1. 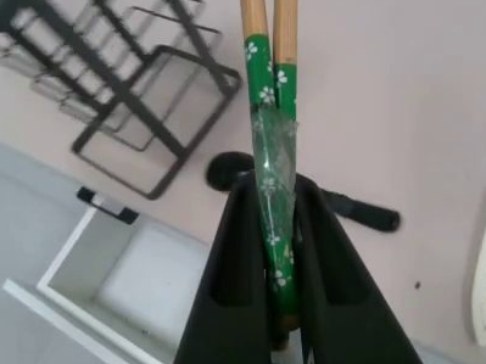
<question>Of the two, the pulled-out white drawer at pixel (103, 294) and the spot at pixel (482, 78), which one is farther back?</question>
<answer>The pulled-out white drawer at pixel (103, 294) is the more distant one.</answer>
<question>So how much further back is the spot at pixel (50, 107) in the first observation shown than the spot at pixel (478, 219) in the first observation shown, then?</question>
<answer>I'd say 150 mm.</answer>
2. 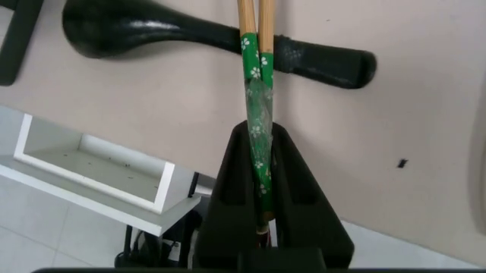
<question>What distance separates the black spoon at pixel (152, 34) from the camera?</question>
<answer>It's 117 mm away.</answer>
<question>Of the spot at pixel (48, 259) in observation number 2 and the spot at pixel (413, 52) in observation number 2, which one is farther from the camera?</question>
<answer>the spot at pixel (48, 259) in observation number 2</answer>
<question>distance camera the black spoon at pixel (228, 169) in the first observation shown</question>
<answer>Its depth is about 323 mm.</answer>
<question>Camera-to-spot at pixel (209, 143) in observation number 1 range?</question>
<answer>About 348 mm.</answer>
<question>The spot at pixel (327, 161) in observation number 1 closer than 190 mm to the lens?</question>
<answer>No</answer>
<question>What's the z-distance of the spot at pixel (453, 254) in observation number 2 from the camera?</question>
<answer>Close to 106 mm.</answer>
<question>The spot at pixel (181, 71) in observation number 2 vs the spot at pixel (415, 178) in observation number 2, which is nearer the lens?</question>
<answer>I'd say the spot at pixel (415, 178) in observation number 2.</answer>
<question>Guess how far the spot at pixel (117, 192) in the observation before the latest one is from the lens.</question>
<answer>Around 350 mm.</answer>
